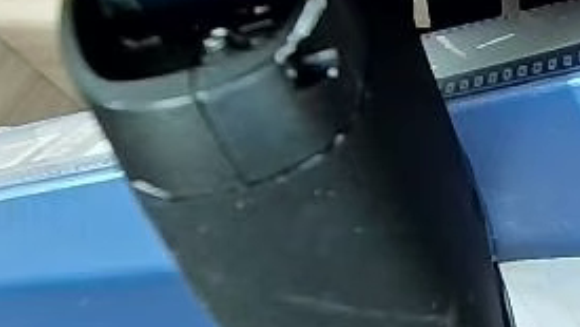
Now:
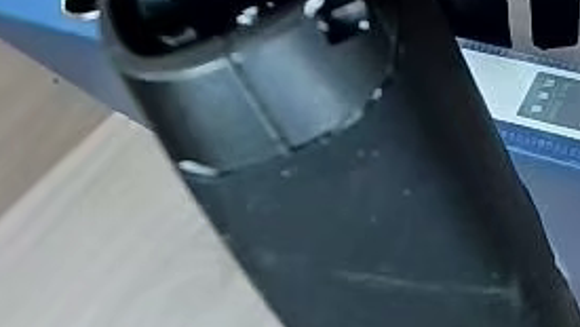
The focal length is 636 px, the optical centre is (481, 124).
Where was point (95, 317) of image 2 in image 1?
out of view
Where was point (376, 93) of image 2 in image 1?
moved
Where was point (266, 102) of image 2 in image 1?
moved
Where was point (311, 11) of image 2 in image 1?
moved
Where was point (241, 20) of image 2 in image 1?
on the gripper
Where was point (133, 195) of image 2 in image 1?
out of view
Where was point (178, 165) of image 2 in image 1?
on the gripper
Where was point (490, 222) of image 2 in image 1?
on the gripper
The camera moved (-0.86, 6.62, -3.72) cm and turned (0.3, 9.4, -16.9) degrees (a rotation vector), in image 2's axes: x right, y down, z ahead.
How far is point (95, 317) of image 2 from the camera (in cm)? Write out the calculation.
In image 1: out of view, so can't triangulate
Estimated depth ≈ 38.0 cm
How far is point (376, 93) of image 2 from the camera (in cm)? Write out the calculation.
In image 1: it moved, so can't triangulate
Estimated depth ≈ 5.8 cm
